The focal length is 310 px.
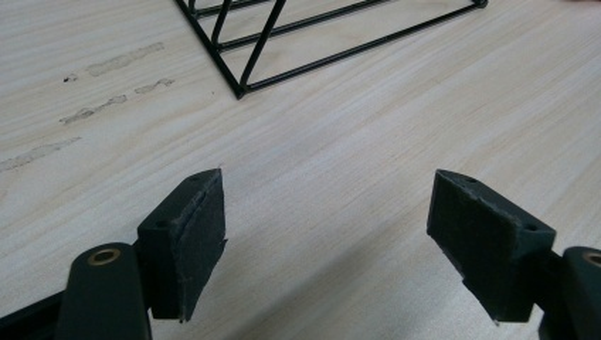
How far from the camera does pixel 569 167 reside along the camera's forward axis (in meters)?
0.16

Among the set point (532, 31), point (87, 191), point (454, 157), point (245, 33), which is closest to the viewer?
point (87, 191)

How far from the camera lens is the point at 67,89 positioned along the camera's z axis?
5.78 inches

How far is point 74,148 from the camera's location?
13.4 centimetres

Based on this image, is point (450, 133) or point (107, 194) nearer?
point (107, 194)

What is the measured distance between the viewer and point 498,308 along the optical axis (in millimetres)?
72

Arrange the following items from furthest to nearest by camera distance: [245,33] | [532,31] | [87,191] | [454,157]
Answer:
[532,31] > [245,33] > [454,157] > [87,191]

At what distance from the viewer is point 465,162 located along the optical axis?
0.508ft

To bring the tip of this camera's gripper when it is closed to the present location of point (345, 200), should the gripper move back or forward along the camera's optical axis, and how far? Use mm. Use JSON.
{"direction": "forward", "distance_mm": 24}

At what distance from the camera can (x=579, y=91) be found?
190mm

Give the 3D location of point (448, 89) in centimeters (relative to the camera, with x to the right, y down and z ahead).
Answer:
(8.5, -4.6, 17.7)

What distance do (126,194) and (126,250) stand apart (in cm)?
7.2

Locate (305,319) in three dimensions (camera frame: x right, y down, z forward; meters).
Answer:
(0.002, 0.055, 0.113)

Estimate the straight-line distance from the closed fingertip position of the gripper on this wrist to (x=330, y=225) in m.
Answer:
0.02

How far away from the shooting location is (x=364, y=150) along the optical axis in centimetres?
15.1

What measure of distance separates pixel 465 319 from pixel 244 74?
5.74 inches

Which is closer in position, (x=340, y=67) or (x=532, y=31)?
(x=340, y=67)

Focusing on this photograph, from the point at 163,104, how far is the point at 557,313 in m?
0.16

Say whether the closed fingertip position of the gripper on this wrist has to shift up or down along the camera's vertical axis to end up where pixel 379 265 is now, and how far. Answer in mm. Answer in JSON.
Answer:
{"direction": "down", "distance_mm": 32}

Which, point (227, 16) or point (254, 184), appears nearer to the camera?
point (254, 184)

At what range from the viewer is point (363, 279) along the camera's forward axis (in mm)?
123

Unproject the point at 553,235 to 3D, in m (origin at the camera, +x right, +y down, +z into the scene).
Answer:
(0.054, 0.014, 0.065)

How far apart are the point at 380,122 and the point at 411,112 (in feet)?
0.07

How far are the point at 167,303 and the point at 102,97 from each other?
122 mm

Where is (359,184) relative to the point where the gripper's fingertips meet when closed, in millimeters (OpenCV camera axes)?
(17, -1, 28)

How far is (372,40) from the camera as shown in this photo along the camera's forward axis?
190 mm
